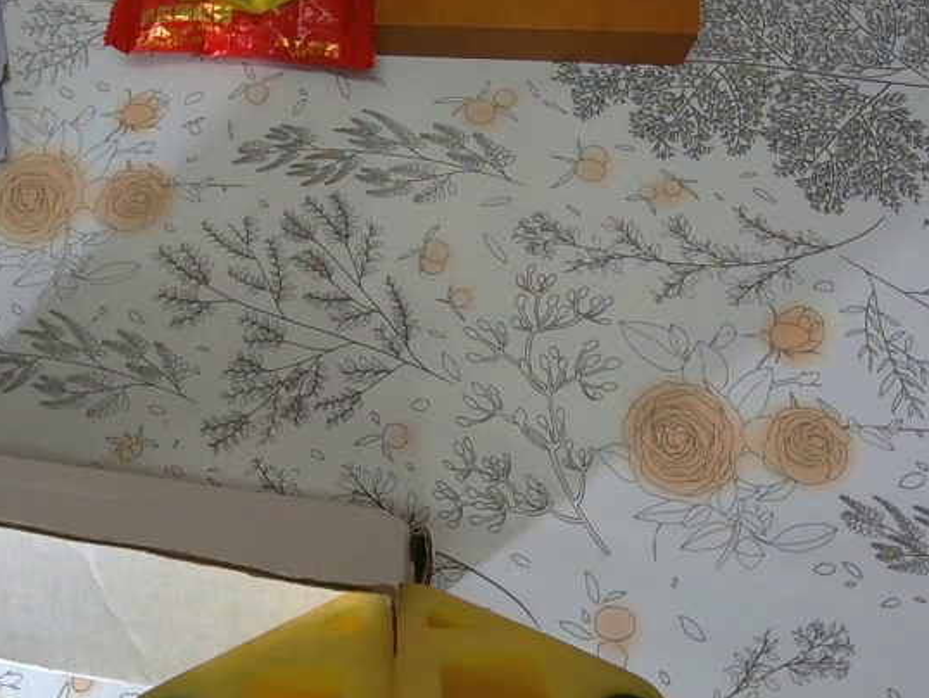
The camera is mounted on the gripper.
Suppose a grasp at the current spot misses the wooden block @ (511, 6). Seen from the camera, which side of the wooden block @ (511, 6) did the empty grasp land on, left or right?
left
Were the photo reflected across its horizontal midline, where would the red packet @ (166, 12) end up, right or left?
left
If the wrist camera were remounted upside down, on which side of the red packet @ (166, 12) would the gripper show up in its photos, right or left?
left
